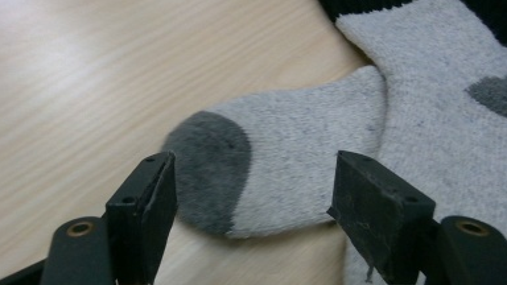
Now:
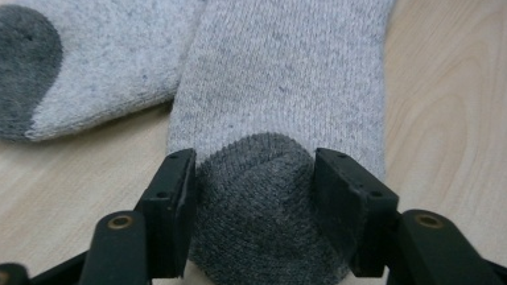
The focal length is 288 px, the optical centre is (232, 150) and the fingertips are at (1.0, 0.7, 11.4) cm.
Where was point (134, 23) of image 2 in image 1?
[308, 141]
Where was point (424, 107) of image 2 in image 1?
out of view
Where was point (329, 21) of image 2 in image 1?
[496, 174]
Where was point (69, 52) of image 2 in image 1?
[255, 160]
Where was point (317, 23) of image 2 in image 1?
[484, 174]
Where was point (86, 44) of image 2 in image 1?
[269, 155]
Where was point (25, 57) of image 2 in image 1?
[224, 161]
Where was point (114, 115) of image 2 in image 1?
[297, 229]
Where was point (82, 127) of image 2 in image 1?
[269, 234]
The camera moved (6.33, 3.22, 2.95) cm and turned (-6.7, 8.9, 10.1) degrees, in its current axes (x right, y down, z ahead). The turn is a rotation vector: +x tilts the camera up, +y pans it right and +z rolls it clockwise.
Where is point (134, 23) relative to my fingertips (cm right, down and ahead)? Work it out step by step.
Match in image 1: (308, 141)
Lens distortion: small
With the camera's turn undone = (308, 141) rotated by (6.7, -8.9, -10.1) degrees = (257, 99)
Disparity in x = 257 - 134 = 123 px
Pixels from centre = 257 - 232 = 25 px
Depth = (focal length * move right - pixels from centre * move ahead) / disparity = (288 * 6.33 - 25 * 2.95) / 123 = (1823.04 - 73.75) / 123 = 1749.29 / 123 = 14.2 cm
Right of the camera ~ -4.9 cm
Down from the camera ~ -6.4 cm
Offset = (right, down, depth) - fingertips = (-4.9, -6.4, 14.2) - (1.0, 0.7, 11.4) = (-5.9, -7.1, 2.8) cm
Between the fingers? no
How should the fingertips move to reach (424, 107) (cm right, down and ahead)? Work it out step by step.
Match in image 1: out of view, so can't triangulate
Depth ~ 14.6 cm
Right of the camera = (x - centre x) * depth / focal length = (424 - 232) * 14.6 / 288 = 9.7 cm
Down from the camera = (y - centre y) * depth / focal length = (107 - 150) * 14.6 / 288 = -2.2 cm
Offset = (right, down, depth) - fingertips = (9.7, -2.2, 14.6) - (1.0, 0.7, 11.4) = (8.7, -2.9, 3.2) cm
Between the fingers? no
